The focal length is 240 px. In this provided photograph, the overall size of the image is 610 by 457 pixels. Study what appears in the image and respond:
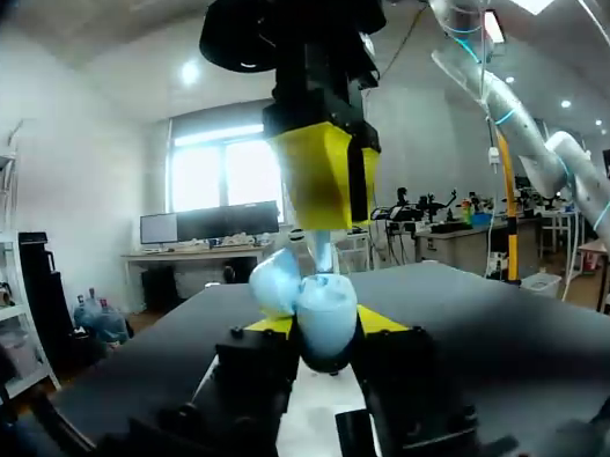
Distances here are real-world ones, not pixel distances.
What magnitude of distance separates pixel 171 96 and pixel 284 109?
3.090 m

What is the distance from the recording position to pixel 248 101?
2.765 meters

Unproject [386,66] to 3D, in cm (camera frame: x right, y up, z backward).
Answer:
(92.9, 192.3, -230.8)

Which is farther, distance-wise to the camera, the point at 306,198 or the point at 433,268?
the point at 433,268

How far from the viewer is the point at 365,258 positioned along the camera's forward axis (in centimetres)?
237.0

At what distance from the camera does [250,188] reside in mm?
2909

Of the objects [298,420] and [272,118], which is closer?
[272,118]

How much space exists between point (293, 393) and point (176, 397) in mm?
121

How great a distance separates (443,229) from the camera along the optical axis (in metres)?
1.453

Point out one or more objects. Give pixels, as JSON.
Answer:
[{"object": "pale blue earbud case", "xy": [322, 306]}]

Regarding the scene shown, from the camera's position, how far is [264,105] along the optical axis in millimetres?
2786

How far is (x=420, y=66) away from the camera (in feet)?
7.319

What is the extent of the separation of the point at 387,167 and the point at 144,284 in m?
3.259

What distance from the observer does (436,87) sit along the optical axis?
2602mm

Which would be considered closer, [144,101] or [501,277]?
[501,277]

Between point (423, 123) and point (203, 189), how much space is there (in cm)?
296.4

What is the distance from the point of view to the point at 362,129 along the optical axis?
102 millimetres

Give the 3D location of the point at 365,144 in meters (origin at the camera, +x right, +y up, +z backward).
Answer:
(0.026, 0.037, -0.101)
